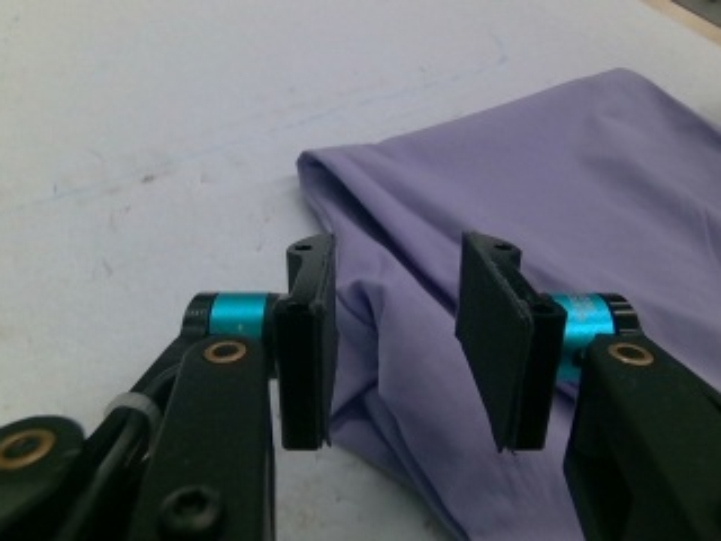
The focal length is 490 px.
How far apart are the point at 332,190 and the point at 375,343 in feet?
0.231

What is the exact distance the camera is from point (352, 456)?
12.8 centimetres

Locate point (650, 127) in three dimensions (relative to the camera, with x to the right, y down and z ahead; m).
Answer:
(0.144, -0.071, 0.244)

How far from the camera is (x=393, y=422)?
11.7 cm

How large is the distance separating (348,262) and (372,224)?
0.075ft

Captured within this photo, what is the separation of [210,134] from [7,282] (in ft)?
0.295

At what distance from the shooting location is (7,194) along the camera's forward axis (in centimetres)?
15.6

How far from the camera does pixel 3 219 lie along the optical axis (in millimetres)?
149

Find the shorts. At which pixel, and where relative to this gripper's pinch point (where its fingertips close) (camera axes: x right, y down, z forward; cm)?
(600, 226), offset (8.9, -2.5, 8.6)

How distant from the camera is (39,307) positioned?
13.5 centimetres

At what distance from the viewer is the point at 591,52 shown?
1.033 ft

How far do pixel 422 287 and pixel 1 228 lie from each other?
130 millimetres

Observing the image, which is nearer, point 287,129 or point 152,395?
point 152,395

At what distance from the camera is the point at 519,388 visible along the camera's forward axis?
0.080m

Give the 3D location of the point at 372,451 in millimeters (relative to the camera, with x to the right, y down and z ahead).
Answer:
(3, 45, 123)

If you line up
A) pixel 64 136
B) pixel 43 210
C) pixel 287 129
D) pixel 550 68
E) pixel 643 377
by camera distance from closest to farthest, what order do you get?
pixel 643 377, pixel 43 210, pixel 64 136, pixel 287 129, pixel 550 68

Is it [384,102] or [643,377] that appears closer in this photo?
[643,377]

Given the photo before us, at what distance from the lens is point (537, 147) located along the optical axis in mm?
220
